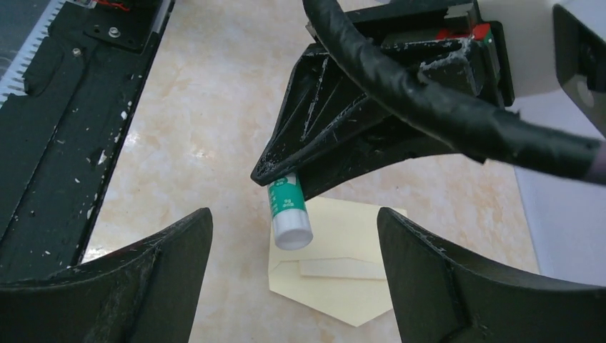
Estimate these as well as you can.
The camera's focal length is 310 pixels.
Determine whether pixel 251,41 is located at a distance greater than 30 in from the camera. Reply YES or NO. NO.
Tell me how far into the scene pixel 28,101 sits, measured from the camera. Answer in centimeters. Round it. I'd say 34 cm.
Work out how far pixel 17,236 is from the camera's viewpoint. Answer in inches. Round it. 12 in from the camera.
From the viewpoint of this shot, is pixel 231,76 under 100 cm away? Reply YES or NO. YES.
